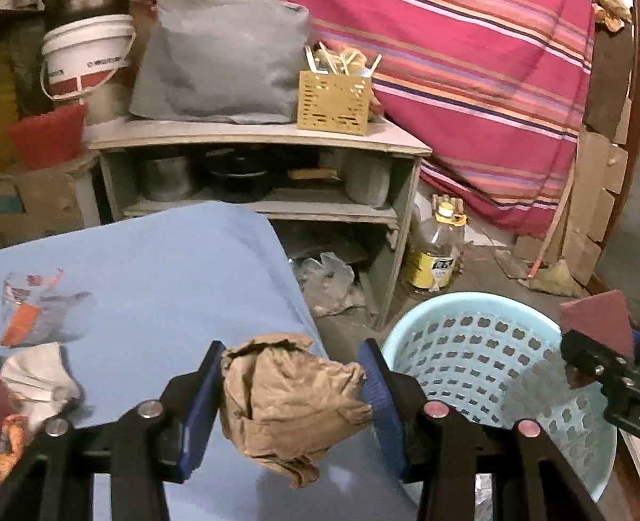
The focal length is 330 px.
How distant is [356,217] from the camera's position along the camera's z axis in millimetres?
800

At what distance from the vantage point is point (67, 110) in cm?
53.0

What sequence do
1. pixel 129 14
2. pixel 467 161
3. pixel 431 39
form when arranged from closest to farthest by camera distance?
pixel 129 14, pixel 431 39, pixel 467 161

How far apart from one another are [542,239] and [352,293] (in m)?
1.034

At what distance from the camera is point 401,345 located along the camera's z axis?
262 mm

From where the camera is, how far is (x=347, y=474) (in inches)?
7.00

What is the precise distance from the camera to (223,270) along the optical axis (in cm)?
34.1

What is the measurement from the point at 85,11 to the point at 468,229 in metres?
1.638

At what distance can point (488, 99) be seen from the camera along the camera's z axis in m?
0.949

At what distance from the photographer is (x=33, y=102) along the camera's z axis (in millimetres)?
633

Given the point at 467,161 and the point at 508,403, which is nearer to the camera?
the point at 508,403

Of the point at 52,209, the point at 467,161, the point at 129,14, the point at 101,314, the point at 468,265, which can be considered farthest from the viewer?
the point at 468,265

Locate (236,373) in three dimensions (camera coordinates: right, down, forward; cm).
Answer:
(-2.5, 3.5, 9.5)

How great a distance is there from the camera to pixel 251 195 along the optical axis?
2.597ft

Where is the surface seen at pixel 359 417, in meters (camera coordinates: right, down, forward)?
(0.013, 0.048, 0.093)

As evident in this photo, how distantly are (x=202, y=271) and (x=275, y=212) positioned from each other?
18.36 inches

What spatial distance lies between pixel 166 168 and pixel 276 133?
313 millimetres

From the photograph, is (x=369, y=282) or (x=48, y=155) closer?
(x=48, y=155)

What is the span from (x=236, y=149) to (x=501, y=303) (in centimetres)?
70.5

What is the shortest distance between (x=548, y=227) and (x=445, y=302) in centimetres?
141.0

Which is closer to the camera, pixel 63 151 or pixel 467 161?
pixel 63 151

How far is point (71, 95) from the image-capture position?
2.048 ft

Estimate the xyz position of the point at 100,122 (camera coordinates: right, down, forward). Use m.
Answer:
(-0.614, -0.395, 0.725)
